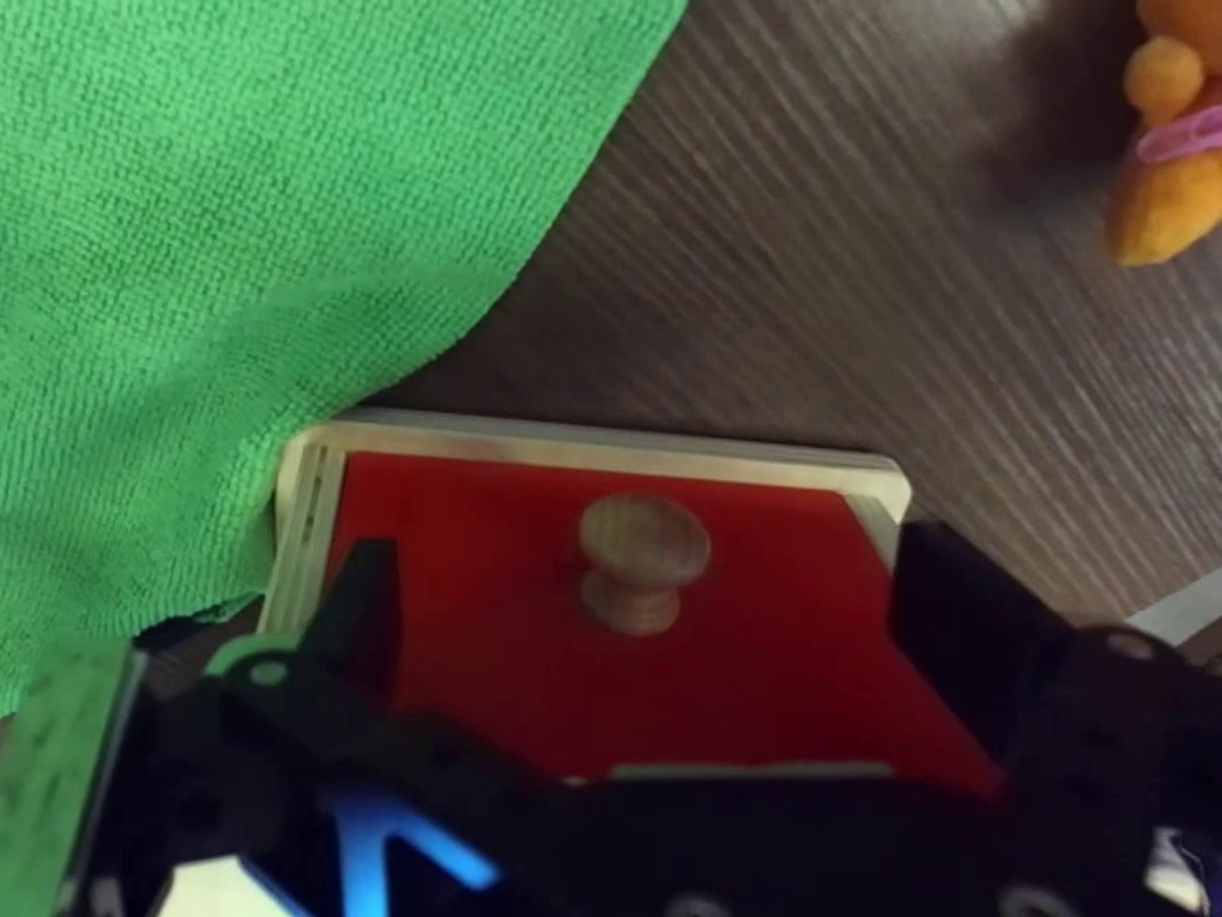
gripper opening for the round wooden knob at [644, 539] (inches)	0.8
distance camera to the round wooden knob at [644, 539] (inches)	6.8
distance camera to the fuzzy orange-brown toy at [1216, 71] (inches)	6.2
